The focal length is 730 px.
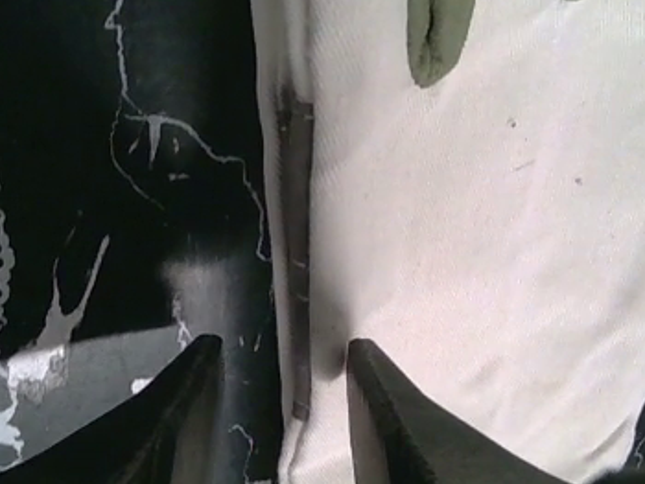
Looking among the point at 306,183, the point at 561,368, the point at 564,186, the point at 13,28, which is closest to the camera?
the point at 13,28

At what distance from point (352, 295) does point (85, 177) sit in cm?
5.7

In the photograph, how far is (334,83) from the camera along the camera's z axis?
12.1cm

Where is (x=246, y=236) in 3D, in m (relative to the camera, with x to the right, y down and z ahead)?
(-0.016, -0.001, 0.154)

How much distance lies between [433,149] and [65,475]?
9.2cm

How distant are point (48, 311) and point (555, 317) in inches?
4.90

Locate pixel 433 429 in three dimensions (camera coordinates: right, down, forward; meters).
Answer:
(0.014, 0.025, 0.094)

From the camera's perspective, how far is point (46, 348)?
0.139 meters

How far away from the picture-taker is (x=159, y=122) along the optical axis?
131mm

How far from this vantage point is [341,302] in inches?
5.84

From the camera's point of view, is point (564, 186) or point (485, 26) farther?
point (564, 186)

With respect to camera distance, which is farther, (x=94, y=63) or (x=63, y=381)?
(x=63, y=381)

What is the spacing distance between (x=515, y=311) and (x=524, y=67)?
64 mm

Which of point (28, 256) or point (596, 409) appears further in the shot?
point (596, 409)

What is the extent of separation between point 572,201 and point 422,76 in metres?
0.062

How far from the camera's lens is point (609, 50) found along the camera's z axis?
0.151 m

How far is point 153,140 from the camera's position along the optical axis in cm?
13.2

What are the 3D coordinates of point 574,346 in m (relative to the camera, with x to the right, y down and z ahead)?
(0.068, 0.028, 0.197)

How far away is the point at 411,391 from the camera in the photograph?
111 millimetres

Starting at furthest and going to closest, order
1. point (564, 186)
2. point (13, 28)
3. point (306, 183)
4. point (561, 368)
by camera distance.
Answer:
point (561, 368), point (564, 186), point (306, 183), point (13, 28)

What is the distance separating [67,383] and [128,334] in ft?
0.052

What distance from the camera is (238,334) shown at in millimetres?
165

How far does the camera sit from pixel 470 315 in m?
0.172
